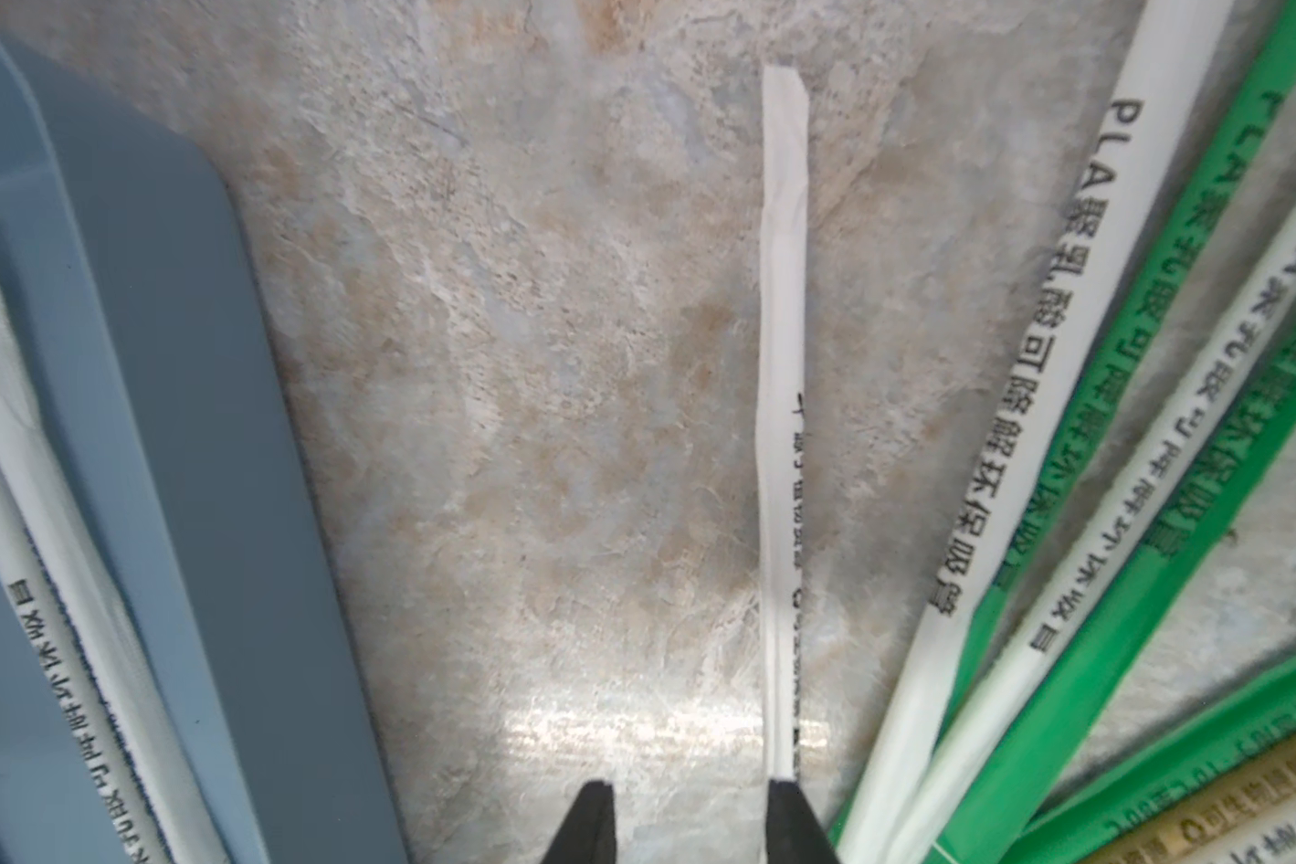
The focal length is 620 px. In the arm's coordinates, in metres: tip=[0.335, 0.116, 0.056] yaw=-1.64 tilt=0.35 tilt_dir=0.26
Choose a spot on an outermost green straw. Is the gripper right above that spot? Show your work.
Outermost green straw: pixel (1170, 246)
Going straight down, the gripper lands at: (741, 682)
Offset right in the image ≈ 0.076 m
Offset up in the image ≈ 0.085 m
Image right, in the arm's axes = (cos(yaw), sin(yaw)) = (cos(-1.64), sin(-1.64)) = (-0.069, -0.998)
Image up, in the arm's axes = (-sin(yaw), cos(yaw)) = (0.998, -0.069)
Move = offset right × image right + offset up × image up = 0.076 × (-0.069, -0.998) + 0.085 × (0.998, -0.069) = (0.080, -0.082) m
New position = tip + move = (0.335, 0.116) + (0.080, -0.082) = (0.415, 0.034) m
Length of the move = √(0.080² + (-0.082)²) = 0.115 m
Lined up (within 0.02 m)? 0.115 ≥ 0.02, so no
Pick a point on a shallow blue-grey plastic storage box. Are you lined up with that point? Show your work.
Shallow blue-grey plastic storage box: pixel (13, 162)
Going straight down, the gripper lands at: (741, 682)
Offset right in the image ≈ -0.160 m
Offset up in the image ≈ 0.106 m
Image right, in the arm's axes = (cos(yaw), sin(yaw)) = (cos(-1.64), sin(-1.64)) = (-0.069, -0.998)
Image up, in the arm's axes = (-sin(yaw), cos(yaw)) = (0.998, -0.069)
Move = offset right × image right + offset up × image up = -0.160 × (-0.069, -0.998) + 0.106 × (0.998, -0.069) = (0.117, 0.152) m
New position = tip + move = (0.335, 0.116) + (0.117, 0.152) = (0.452, 0.268) m
Length of the move = √(0.117² + 0.152²) = 0.192 m
Lined up (within 0.02 m)? 0.192 ≥ 0.02, so no
